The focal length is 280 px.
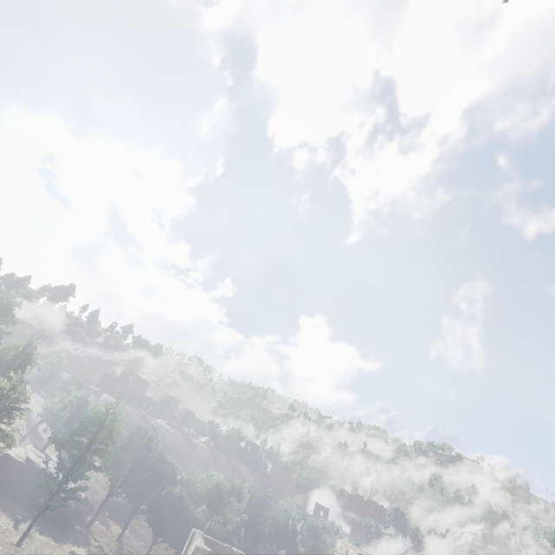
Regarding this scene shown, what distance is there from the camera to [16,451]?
2902cm

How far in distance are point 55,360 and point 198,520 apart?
53.0 m

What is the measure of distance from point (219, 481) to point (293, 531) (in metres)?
25.1

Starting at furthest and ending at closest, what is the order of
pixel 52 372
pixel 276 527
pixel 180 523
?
pixel 52 372
pixel 276 527
pixel 180 523

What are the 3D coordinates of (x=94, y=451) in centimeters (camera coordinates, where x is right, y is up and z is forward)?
(-1702, -1613, 2575)

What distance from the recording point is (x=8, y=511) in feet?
81.6

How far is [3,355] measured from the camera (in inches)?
1091

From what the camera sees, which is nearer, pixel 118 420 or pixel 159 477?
pixel 118 420

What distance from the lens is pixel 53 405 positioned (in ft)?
142

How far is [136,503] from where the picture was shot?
38.3 metres

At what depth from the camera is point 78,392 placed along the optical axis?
46031mm

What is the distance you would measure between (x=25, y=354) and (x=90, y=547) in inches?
871

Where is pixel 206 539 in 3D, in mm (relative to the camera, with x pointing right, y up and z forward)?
(-7565, -28079, 29703)

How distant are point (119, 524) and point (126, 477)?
14.3 m

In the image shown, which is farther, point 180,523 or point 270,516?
point 270,516

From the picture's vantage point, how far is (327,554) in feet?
195

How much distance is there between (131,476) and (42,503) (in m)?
17.0

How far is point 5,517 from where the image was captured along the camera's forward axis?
24.0 metres

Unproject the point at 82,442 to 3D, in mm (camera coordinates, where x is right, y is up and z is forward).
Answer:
(-17780, -15087, 25344)

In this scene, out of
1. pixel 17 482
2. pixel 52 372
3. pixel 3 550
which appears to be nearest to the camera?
pixel 3 550

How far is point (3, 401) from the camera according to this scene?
1895 centimetres

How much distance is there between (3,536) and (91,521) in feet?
54.3

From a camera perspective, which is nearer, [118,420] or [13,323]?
[118,420]
